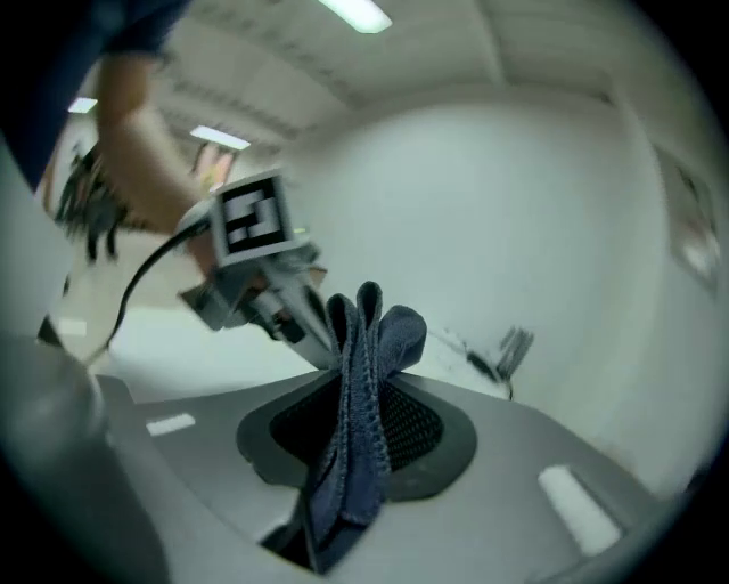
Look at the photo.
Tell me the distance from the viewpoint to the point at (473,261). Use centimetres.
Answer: roughly 85.2 cm
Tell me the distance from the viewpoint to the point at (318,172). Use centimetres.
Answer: roughly 184.1 cm
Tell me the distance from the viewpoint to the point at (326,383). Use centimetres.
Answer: roughly 7.8 cm
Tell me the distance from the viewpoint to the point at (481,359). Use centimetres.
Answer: roughly 57.0 cm
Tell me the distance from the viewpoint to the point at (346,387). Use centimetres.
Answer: roughly 8.0 cm
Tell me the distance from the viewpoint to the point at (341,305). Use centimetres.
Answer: roughly 10.8 cm
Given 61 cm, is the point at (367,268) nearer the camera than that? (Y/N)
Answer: N
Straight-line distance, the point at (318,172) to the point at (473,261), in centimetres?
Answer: roughly 197.1 cm
